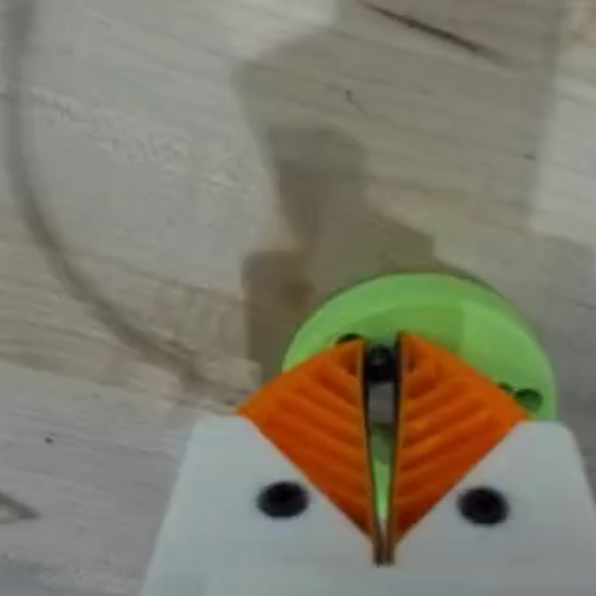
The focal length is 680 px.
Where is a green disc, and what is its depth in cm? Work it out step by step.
Pixel: (438, 307)
Opposite edges: (316, 312), (547, 358)
Size in the image = √((547 − 316)² + (358 − 312)²) = 236 px
True size ≈ 7.0 cm
Distance = focal length × true size ÷ size in the image = 680 × 7.0 ÷ 236 = 20.2 cm
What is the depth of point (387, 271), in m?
0.211
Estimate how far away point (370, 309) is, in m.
0.201
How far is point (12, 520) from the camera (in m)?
0.258
